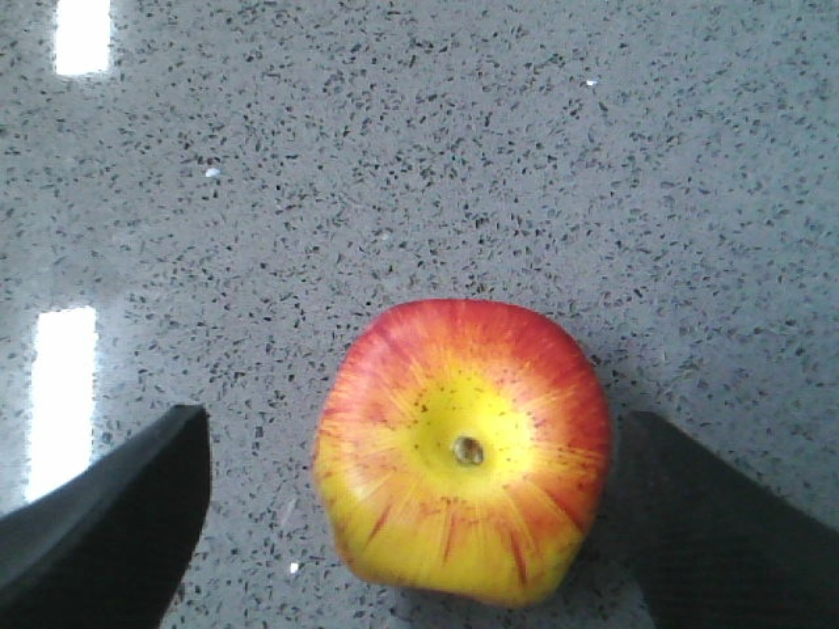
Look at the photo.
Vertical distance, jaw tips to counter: 70 mm
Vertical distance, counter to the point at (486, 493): 64 mm
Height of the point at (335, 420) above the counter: 58 mm
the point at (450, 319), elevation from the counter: 59 mm
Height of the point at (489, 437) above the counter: 63 mm
